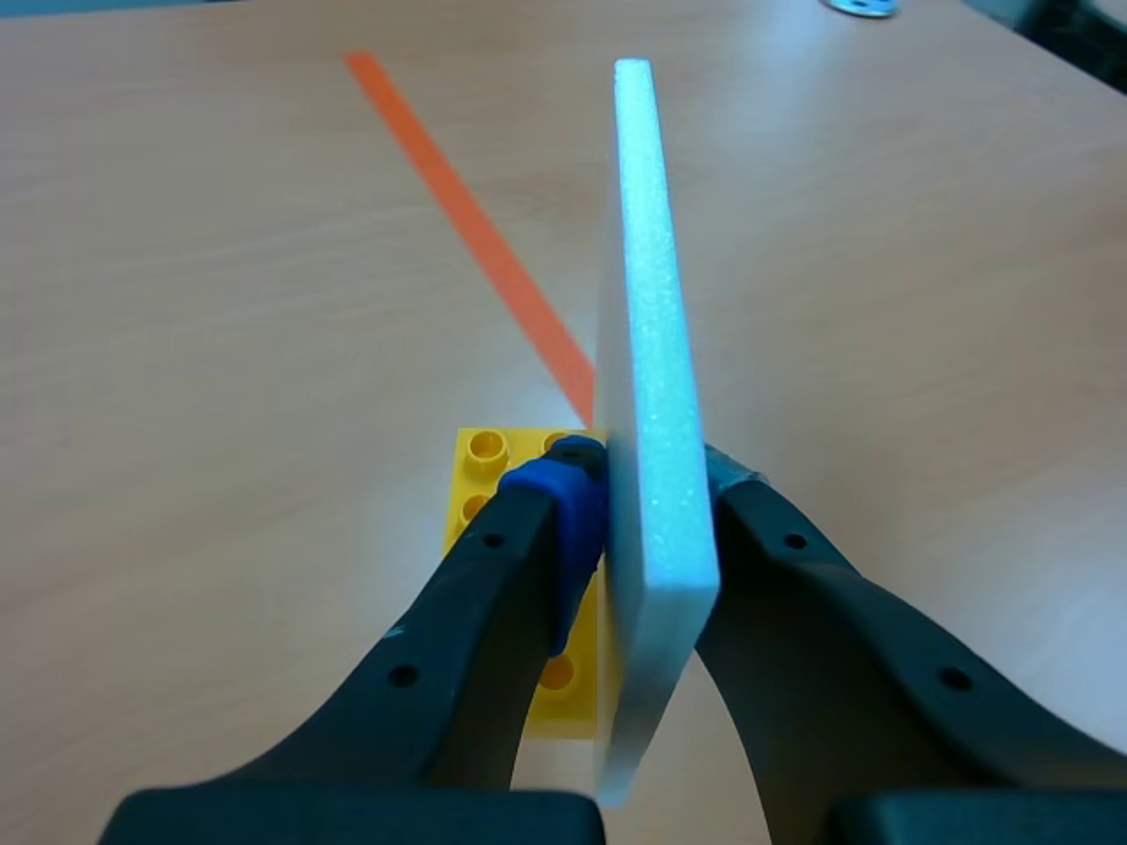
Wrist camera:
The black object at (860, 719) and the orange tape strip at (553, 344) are 268 mm apart.
